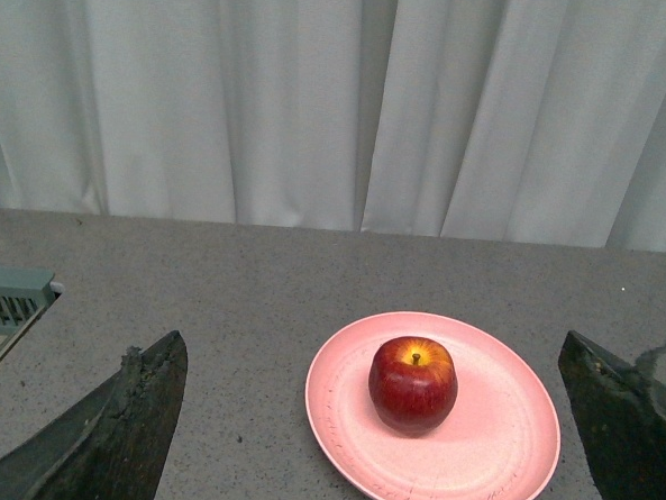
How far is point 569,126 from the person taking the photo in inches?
24.37

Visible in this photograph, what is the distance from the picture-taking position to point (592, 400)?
0.087 metres

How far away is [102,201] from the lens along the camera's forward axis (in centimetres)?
72.6

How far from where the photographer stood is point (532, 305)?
58.4cm

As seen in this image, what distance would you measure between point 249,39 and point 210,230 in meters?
0.281

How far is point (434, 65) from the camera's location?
579 millimetres

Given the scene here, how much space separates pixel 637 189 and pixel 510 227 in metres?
0.191

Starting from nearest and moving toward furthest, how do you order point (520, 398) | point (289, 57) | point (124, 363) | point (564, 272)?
point (124, 363) < point (520, 398) < point (289, 57) < point (564, 272)

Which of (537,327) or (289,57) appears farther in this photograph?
(289,57)

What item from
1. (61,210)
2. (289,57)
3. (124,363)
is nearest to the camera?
(124,363)

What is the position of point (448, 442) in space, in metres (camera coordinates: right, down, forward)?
(0.102, 0.170, 0.390)

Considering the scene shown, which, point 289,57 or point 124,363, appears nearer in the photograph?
point 124,363

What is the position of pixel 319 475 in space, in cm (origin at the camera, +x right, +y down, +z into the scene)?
(-1.1, 18.4, 35.8)

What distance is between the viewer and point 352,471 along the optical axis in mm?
352

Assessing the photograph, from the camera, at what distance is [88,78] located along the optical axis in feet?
2.029

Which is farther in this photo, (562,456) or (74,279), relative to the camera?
(74,279)

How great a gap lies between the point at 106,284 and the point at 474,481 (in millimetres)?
477

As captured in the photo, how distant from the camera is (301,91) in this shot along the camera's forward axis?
60.7 centimetres

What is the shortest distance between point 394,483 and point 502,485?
8.8cm

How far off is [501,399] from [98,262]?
533 millimetres

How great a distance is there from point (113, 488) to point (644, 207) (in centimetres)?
81.5

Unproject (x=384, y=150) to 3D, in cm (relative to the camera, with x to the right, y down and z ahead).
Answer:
(7.2, -13.9, 63.0)

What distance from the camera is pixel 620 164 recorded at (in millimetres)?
644
